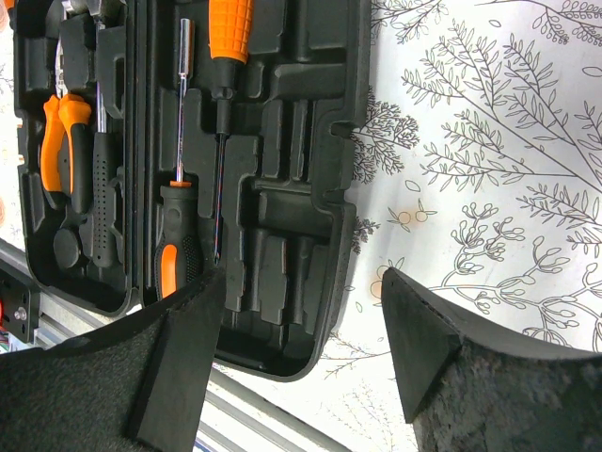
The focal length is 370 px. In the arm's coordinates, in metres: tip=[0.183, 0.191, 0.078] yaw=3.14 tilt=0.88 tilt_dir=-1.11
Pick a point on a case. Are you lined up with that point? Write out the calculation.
Case: at (299, 103)
Going straight down, the gripper lands at: (345, 257)
Error right in the picture: about -0.026 m
Error up in the picture: about 0.079 m
Picture right, in the arm's axes = (cos(yaw), sin(yaw)) = (cos(3.14), sin(3.14)) = (-1.000, 0.002)
Picture up, in the arm's axes = (-sin(yaw), cos(yaw)) = (-0.002, -1.000)
Move = error right * picture right + error up * picture up = -0.026 * (-1.000, 0.002) + 0.079 * (-0.002, -1.000) = (0.026, -0.079) m
Goal = tip + move = (0.183, 0.191) + (0.026, -0.079) = (0.209, 0.112) m
Length of the move = sqrt(0.026^2 + (-0.079)^2) = 0.083 m
Lined up (within 0.02 m)? 0.083 >= 0.02, so no
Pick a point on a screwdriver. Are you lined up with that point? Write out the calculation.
Screwdriver: at (230, 16)
Going straight down, the gripper lands at: (345, 257)
Error right in the picture: about -0.065 m
Error up in the picture: about 0.129 m
Picture right, in the arm's axes = (cos(yaw), sin(yaw)) = (cos(3.14), sin(3.14)) = (-1.000, 0.002)
Picture up, in the arm's axes = (-sin(yaw), cos(yaw)) = (-0.002, -1.000)
Move = error right * picture right + error up * picture up = -0.065 * (-1.000, 0.002) + 0.129 * (-0.002, -1.000) = (0.065, -0.129) m
Goal = tip + move = (0.183, 0.191) + (0.065, -0.129) = (0.248, 0.062) m
Length of the move = sqrt(0.065^2 + (-0.129)^2) = 0.144 m
Lined up (within 0.02 m)? 0.144 >= 0.02, so no
